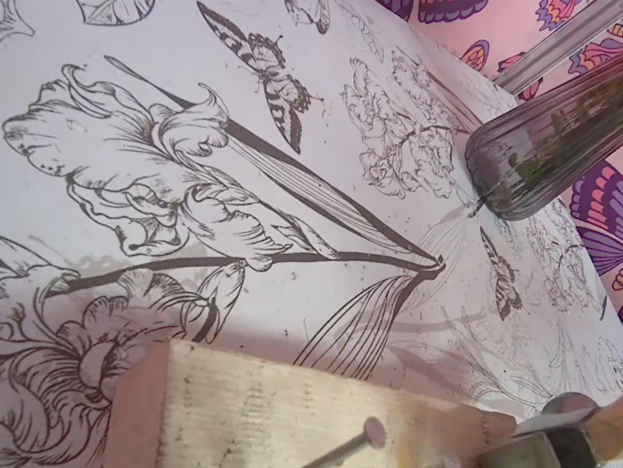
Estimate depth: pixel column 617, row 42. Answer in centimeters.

About 70.5 cm.

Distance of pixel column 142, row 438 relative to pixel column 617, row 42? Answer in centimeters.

Around 84.4 cm.

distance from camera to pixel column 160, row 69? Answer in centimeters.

Roughly 24.4 cm from the viewpoint.

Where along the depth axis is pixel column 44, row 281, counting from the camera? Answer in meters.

It's roughly 0.163 m from the lens.

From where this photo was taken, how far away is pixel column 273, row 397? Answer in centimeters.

15.2 cm.

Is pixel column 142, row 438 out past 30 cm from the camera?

no

